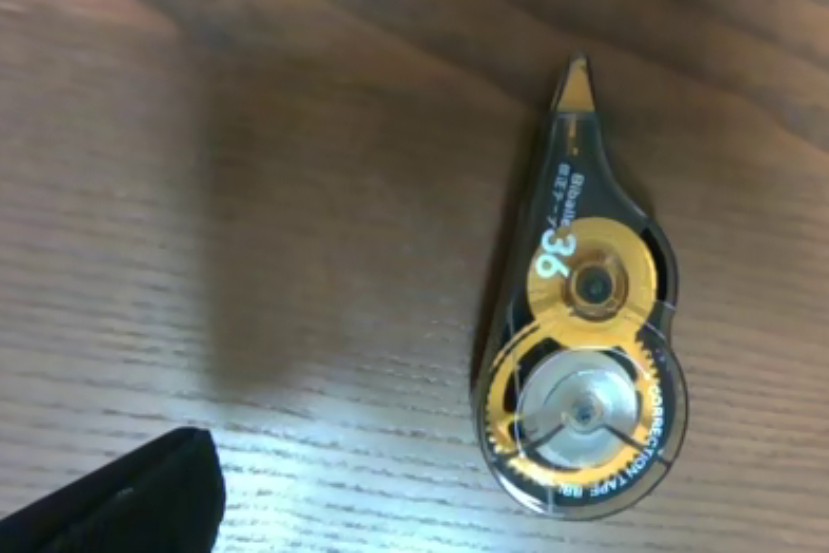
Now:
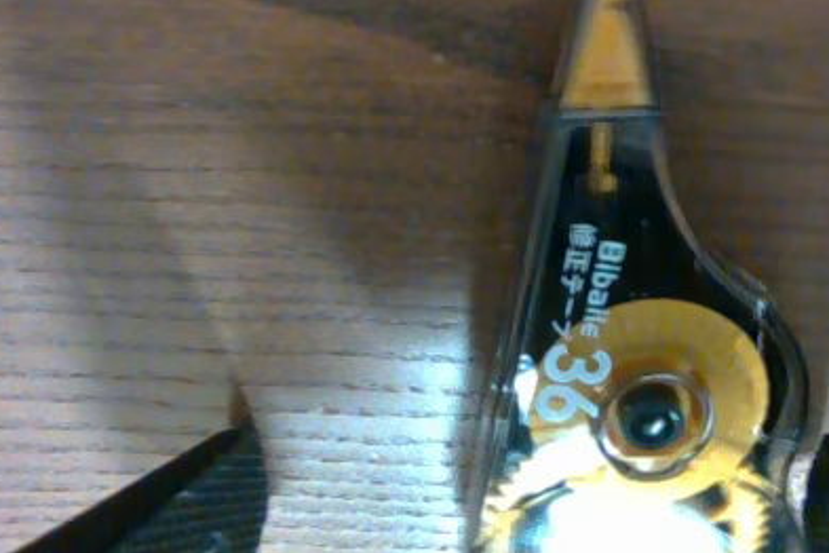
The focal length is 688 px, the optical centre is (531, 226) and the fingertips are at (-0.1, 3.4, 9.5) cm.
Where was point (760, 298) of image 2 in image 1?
[649, 220]
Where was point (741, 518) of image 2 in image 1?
[644, 356]
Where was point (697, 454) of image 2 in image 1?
[619, 310]
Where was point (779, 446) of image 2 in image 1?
[666, 309]
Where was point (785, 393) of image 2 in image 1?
[667, 278]
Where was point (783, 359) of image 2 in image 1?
[664, 257]
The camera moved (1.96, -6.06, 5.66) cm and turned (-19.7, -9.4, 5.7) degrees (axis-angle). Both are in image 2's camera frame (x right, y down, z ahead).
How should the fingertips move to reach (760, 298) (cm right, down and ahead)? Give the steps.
Same point in image 1: (649, 220)
Lens distortion: small
With the camera's turn undone = (649, 220) rotated by (19.7, 9.4, -5.7) degrees = (769, -53)
Parallax in y = -53 - 298 = -351 px
Pixels from centre = -53 - 226 = -279 px
Depth = (focal length * move down - pixels from centre * move ahead) / parallax = (688 * (-6.06) - (-279) * 5.66) / (-351) = (-4169.28 - (-1579.14)) / (-351) = -2590.14 / (-351) = 7.4 cm
Right of the camera = (x - centre x) * depth / focal length = (760 - 531) * 7.4 / 688 = 2.5 cm
Down from the camera = (y - centre y) * depth / focal length = (298 - 226) * 7.4 / 688 = 0.8 cm
Offset = (right, down, depth) - fingertips = (2.5, 0.8, 7.4) - (-0.1, 3.4, 9.5) = (2.6, -2.6, -2.1) cm
Would the fingertips close on that exact spot? no
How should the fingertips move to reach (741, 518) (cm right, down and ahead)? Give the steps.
Same point in image 1: (644, 356)
Lens distortion: small
With the camera's turn undone = (644, 356) rotated by (19.7, 9.4, -5.7) degrees = (766, 99)
Parallax in y = 99 - 518 = -419 px
Pixels from centre = 99 - 226 = -127 px
Depth = (focal length * move down - pixels from centre * move ahead) / parallax = (688 * (-6.06) - (-127) * 5.66) / (-419) = (-4169.28 - (-718.82)) / (-419) = -3450.46 / (-419) = 8.2 cm
Right of the camera = (x - centre x) * depth / focal length = (741 - 531) * 8.2 / 688 = 2.5 cm
Down from the camera = (y - centre y) * depth / focal length = (518 - 226) * 8.2 / 688 = 3.5 cm
Offset = (right, down, depth) - fingertips = (2.5, 3.5, 8.2) - (-0.1, 3.4, 9.5) = (2.6, 0.1, -1.3) cm
Would the fingertips close on that exact spot? maybe
